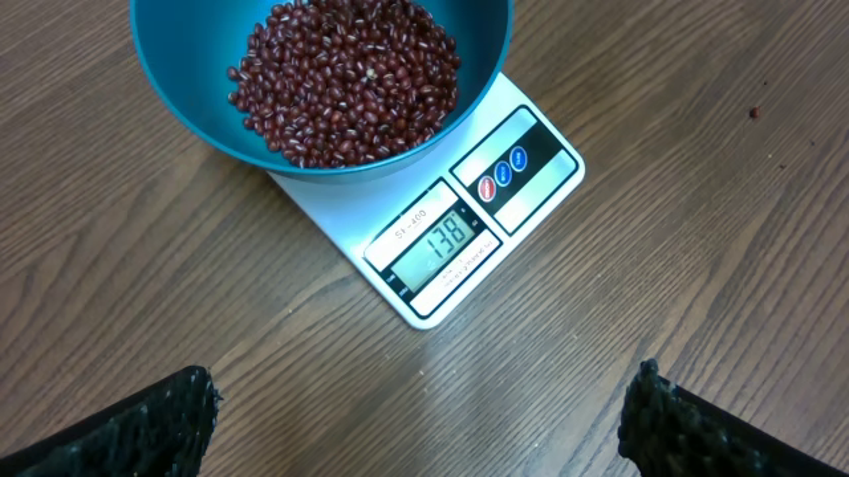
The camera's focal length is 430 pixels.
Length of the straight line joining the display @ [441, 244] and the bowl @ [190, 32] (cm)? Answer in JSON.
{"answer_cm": 17.2}
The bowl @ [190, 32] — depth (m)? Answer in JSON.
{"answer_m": 0.214}
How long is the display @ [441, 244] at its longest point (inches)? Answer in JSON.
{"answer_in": 2.0}
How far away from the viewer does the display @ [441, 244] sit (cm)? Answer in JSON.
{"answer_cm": 26.0}
